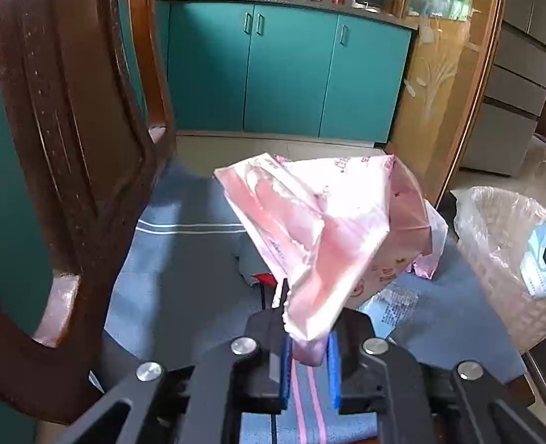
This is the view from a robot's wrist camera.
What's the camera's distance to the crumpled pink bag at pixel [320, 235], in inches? 4.0 in.
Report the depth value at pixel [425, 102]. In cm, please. 129.1 cm.
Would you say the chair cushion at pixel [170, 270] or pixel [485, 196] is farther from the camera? Pixel [485, 196].
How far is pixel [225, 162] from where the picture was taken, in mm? 1423 mm.
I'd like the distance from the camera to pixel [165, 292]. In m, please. 0.300 m.
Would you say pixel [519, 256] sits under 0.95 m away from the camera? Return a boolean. True
